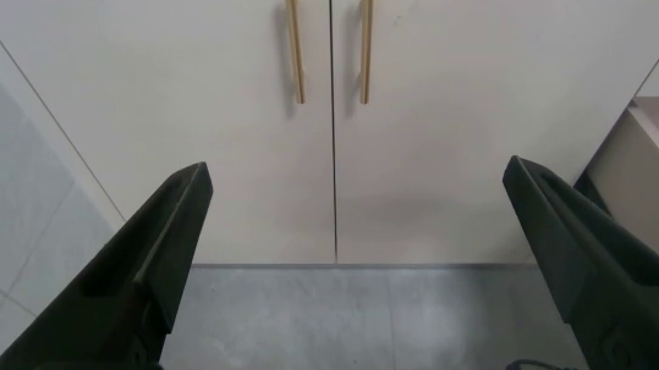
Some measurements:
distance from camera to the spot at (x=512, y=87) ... 20.3 inches
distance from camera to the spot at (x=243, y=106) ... 21.0 inches
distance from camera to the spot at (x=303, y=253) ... 32.2 inches
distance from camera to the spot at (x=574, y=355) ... 31.9 inches
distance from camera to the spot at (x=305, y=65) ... 19.1 inches
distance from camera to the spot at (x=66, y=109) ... 20.8 inches
